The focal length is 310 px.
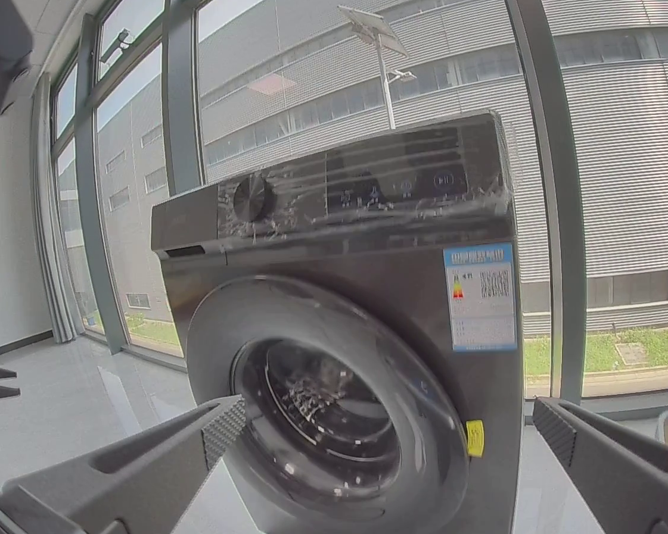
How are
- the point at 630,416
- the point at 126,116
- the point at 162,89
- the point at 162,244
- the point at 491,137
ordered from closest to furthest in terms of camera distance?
the point at 491,137
the point at 162,244
the point at 630,416
the point at 162,89
the point at 126,116

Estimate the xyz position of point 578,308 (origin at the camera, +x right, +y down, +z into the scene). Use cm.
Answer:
(61.3, 11.6, 63.8)

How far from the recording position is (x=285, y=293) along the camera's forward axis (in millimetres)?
404

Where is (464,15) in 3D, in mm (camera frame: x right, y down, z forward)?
(385, -790, 731)

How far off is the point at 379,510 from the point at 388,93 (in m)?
1.083

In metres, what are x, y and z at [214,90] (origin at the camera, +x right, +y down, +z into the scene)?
(-0.587, -0.819, 1.306)

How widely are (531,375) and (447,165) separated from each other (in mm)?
886

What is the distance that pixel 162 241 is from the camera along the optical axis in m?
0.519

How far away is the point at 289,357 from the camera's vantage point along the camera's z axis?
0.509 m

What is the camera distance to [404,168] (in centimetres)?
28.8

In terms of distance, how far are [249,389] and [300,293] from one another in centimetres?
25.3

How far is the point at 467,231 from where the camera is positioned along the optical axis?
27.1cm

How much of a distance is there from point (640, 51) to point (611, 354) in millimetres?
900

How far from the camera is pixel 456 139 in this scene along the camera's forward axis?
25.9cm

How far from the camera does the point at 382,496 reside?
1.380ft

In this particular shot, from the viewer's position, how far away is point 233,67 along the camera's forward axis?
1226mm

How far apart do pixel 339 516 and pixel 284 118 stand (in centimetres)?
124.2

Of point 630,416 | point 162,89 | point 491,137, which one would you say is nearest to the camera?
point 491,137

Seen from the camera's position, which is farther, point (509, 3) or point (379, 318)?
point (509, 3)

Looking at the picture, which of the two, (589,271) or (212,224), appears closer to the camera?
(212,224)

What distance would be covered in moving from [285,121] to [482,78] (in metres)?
0.739

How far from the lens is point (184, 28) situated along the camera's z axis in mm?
1258

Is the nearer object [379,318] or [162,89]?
[379,318]
